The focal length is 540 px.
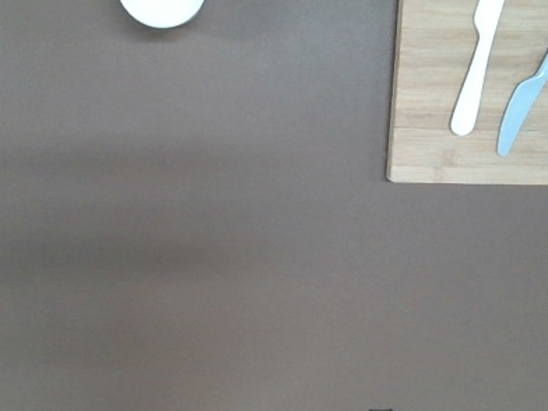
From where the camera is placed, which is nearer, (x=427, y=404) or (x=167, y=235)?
(x=167, y=235)

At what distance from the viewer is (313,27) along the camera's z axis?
53.3 centimetres

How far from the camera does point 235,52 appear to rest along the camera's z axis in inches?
21.01

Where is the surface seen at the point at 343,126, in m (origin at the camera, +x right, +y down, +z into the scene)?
(0.069, -0.079, 0.552)

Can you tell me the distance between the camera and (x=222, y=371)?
59.9 centimetres

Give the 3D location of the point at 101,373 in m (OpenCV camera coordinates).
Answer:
(-0.195, 0.190, 0.594)

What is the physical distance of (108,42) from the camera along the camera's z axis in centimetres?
52.5

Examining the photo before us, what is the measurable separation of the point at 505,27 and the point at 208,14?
28.2 cm

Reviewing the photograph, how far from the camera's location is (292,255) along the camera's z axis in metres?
0.576

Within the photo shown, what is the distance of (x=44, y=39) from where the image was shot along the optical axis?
0.522m

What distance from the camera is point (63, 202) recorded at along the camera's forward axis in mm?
554

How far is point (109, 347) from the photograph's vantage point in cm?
58.8

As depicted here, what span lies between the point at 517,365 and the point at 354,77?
14.54 inches

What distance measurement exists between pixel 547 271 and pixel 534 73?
21.0 cm

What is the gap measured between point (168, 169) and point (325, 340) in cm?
25.2

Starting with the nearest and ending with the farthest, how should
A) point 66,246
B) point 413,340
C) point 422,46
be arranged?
point 422,46 → point 66,246 → point 413,340

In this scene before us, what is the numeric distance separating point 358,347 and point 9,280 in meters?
0.390

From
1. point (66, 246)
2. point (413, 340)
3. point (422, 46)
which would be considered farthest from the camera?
point (413, 340)

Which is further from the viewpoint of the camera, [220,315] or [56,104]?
[220,315]

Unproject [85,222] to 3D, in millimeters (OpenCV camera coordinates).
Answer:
(-198, 18, 559)

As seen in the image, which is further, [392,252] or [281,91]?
[392,252]

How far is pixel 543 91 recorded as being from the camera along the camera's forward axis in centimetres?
54.2

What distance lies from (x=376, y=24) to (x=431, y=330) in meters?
0.328
